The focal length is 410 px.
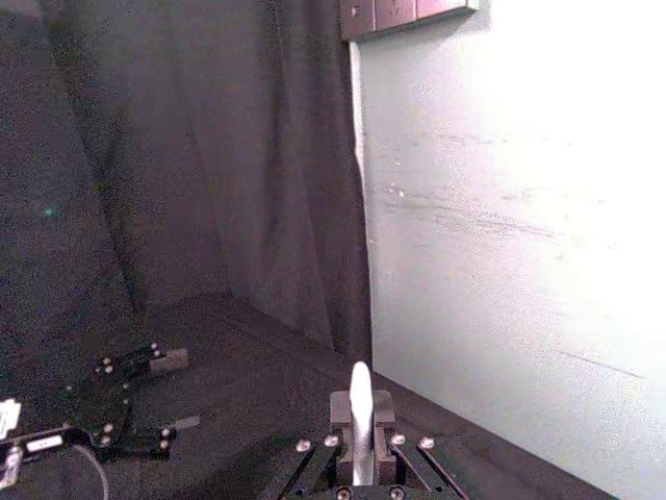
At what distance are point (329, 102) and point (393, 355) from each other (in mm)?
581

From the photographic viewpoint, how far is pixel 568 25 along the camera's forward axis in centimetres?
54.4

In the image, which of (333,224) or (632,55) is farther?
(333,224)

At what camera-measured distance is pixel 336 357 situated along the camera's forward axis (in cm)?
57.4

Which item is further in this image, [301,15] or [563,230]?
[301,15]

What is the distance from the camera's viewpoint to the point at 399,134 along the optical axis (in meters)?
0.788

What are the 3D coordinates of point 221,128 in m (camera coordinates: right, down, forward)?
(-0.212, -0.232, 0.777)

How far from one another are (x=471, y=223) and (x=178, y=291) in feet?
1.927

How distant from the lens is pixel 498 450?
39.6 centimetres

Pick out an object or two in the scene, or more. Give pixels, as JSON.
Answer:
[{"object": "handle", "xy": [361, 411]}]

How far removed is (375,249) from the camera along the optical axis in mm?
915

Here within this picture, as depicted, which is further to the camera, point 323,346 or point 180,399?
point 323,346

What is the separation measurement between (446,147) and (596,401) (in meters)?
0.481

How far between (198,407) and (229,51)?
604 millimetres

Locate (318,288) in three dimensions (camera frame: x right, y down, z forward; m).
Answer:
(-0.031, 0.085, 0.935)

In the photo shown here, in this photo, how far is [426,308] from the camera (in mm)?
852

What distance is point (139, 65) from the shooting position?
688 millimetres

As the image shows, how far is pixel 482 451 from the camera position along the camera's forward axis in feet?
1.308
